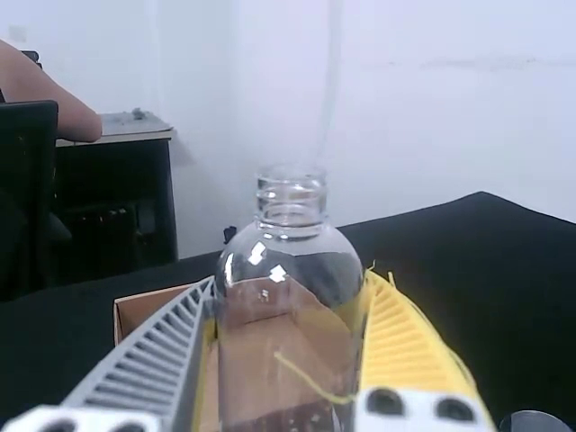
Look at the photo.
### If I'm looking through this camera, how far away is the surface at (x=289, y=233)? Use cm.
11.8 cm

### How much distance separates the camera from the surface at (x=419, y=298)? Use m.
0.435 m

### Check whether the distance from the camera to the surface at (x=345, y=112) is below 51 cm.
No

